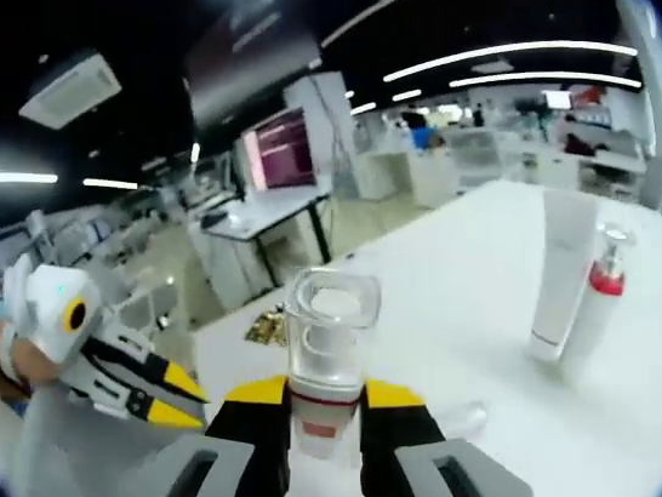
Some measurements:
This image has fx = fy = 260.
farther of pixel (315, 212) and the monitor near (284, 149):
Pixel (315, 212).
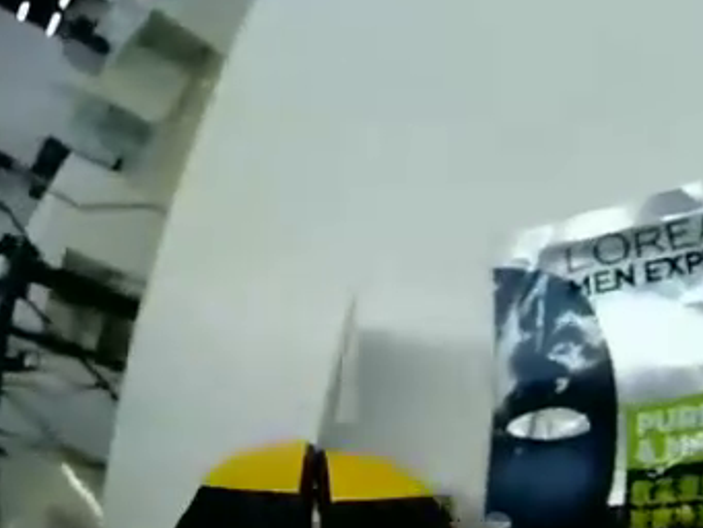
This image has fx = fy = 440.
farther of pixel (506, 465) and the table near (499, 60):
The table near (499, 60).
